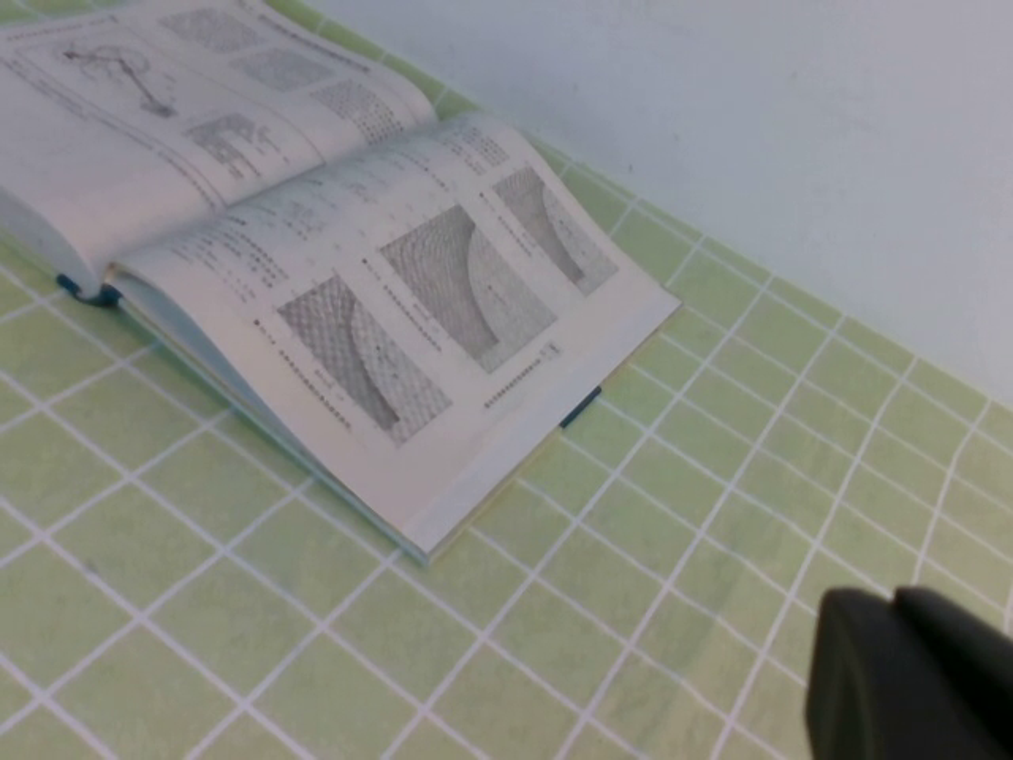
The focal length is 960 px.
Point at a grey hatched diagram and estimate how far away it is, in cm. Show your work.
Pixel: (333, 323)
Endpoints: (306, 293), (424, 425)
Size in the image = √((424 − 306)² + (425 − 293)²) = 177 px
Physical size ≈ 7.9 cm
Distance from the camera = focal length × physical size / size in the image = 960 × 7.9 / 177 = 42.8 cm
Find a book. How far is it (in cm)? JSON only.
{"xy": [385, 277], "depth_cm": 46.1}
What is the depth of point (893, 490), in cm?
51.5
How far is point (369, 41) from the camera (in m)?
0.64
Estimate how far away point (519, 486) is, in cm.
43.1
